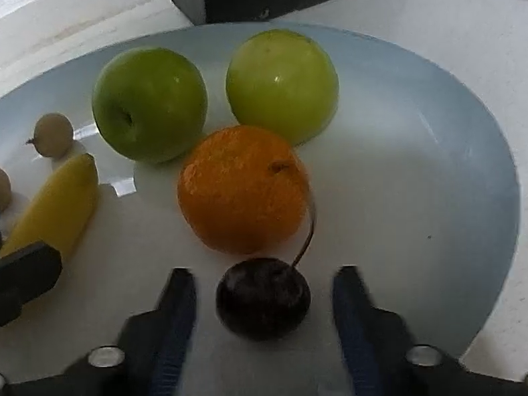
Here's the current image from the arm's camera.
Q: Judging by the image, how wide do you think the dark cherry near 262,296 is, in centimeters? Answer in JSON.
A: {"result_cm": 2.8}
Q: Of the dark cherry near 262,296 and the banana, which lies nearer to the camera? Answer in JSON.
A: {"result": "dark cherry"}
